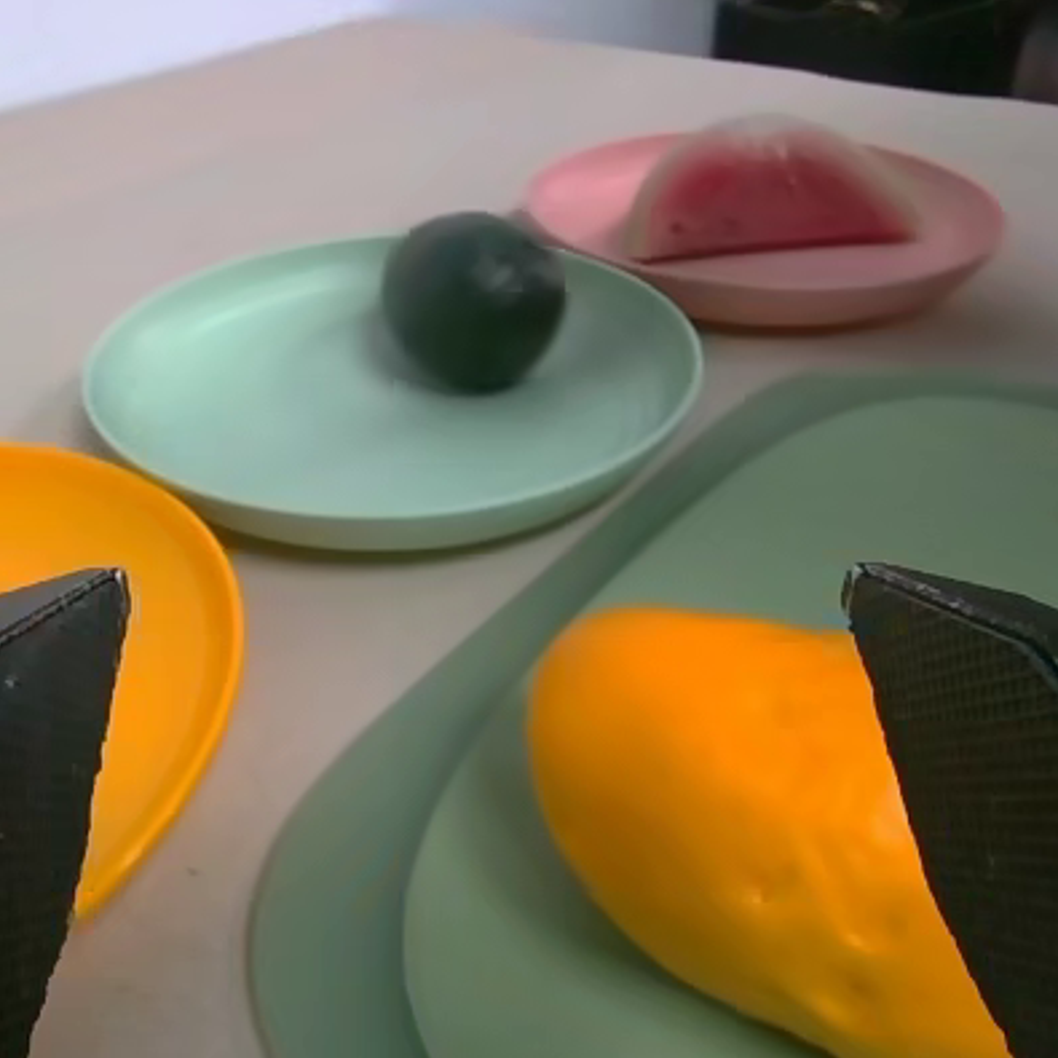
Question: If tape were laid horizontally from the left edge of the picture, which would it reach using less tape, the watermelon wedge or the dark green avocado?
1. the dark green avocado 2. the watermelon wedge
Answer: 1

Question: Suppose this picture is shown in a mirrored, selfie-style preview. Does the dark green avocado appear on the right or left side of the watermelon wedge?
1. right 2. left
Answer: 1

